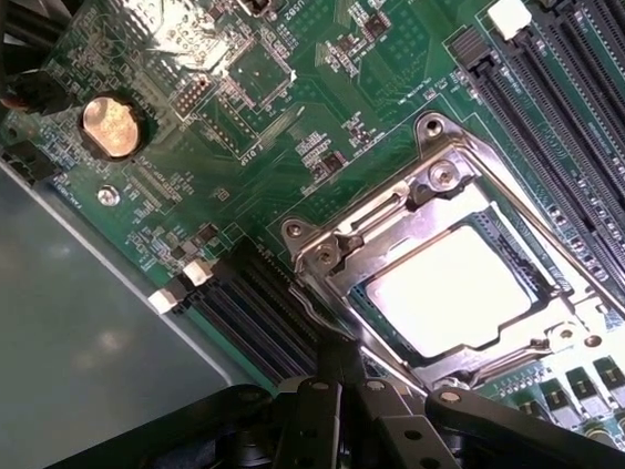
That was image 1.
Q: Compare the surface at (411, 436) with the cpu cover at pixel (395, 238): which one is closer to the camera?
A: the surface at (411, 436)
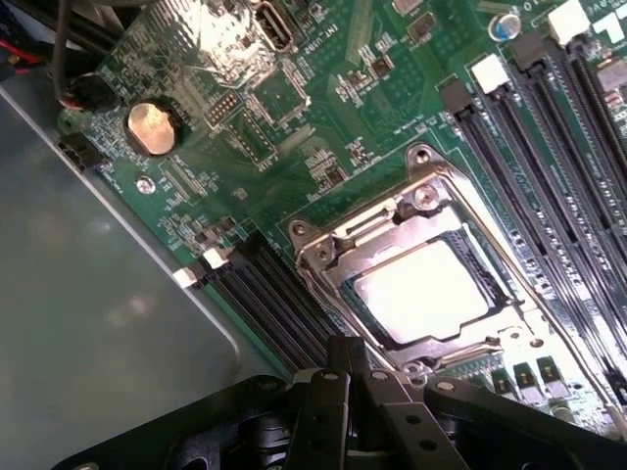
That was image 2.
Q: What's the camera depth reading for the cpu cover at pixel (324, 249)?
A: 15.4 cm
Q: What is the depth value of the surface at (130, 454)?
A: 7.5 cm
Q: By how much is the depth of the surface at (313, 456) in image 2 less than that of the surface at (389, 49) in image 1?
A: 5.0 cm
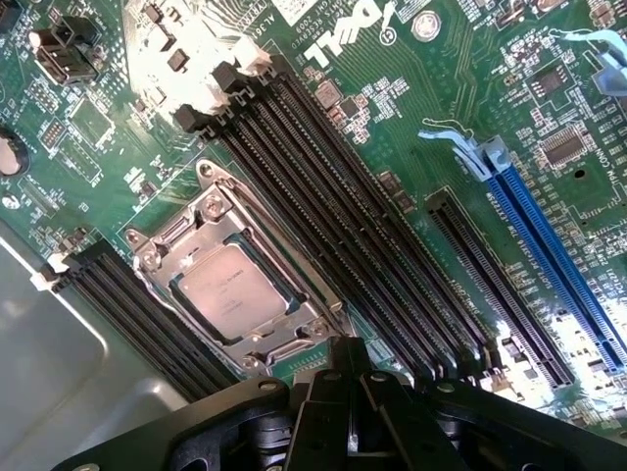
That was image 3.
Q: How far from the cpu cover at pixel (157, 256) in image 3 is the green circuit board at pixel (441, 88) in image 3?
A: 13.5 cm
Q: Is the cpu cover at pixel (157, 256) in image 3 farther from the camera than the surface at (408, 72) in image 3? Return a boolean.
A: true
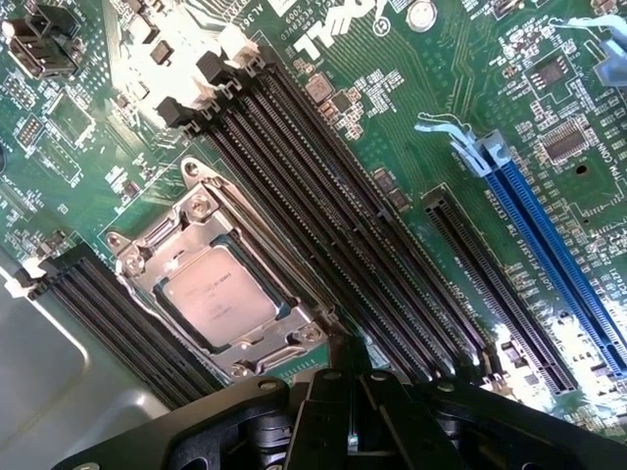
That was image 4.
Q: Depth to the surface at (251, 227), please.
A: 14.6 cm
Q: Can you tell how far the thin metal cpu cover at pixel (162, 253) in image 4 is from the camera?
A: 15.9 cm
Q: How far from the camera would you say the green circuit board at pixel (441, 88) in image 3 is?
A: 12.0 cm
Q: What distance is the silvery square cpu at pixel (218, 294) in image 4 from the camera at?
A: 16.0 cm
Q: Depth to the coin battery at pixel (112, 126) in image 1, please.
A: 13.9 cm
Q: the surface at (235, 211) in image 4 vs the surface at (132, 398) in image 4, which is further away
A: the surface at (132, 398) in image 4
